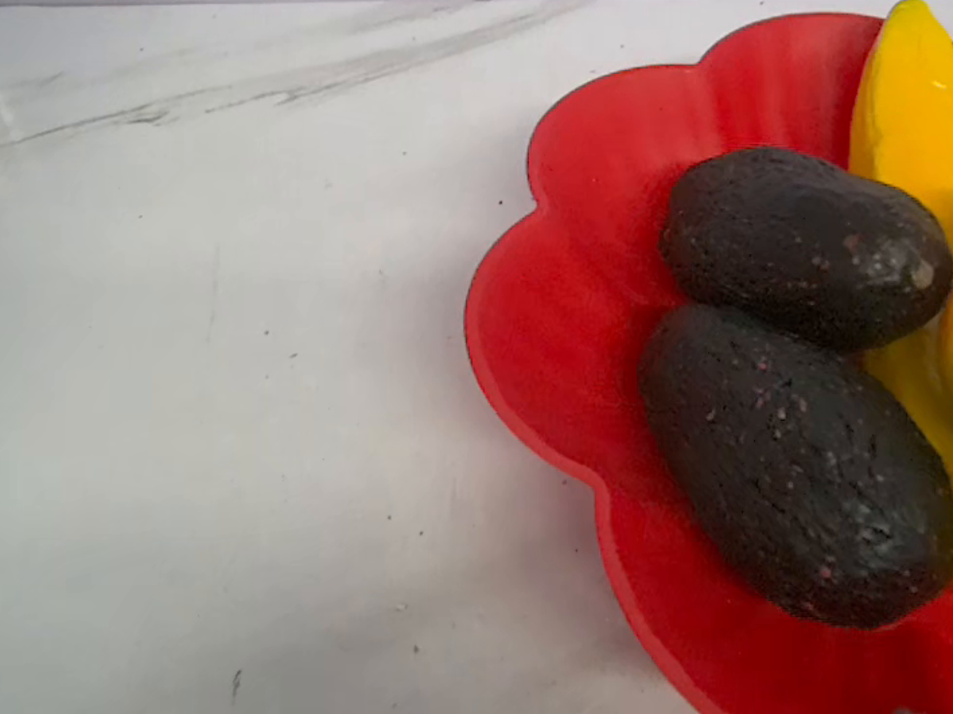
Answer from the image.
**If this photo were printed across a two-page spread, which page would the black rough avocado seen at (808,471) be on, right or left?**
Right.

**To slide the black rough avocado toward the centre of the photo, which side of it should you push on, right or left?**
Right.

